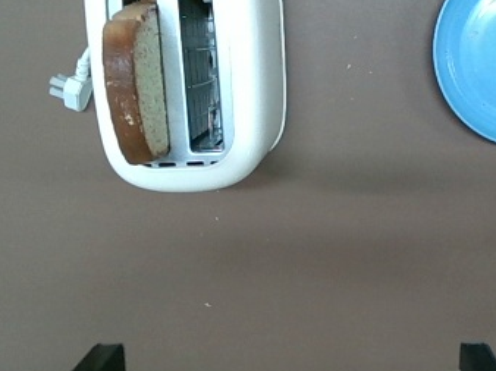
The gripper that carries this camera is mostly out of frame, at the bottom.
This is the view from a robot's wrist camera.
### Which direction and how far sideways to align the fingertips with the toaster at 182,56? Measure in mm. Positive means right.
-101

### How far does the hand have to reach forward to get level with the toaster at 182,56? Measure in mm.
272

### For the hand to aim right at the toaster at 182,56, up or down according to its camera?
up

